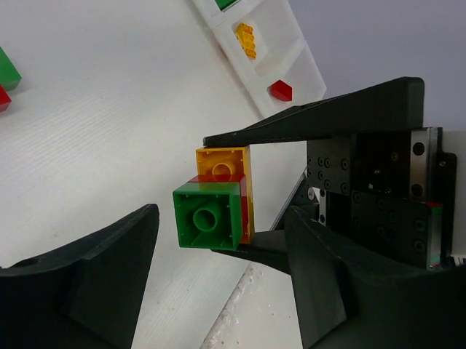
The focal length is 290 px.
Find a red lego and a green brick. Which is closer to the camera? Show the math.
Red lego: pixel (280, 90), depth ≈ 57.9 cm
Green brick: pixel (207, 207), depth ≈ 14.8 cm
Compare the depths: 14.8 < 57.9
Answer: green brick
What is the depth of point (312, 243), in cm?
9.6
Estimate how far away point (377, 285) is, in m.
0.054
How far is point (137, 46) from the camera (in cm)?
38.6
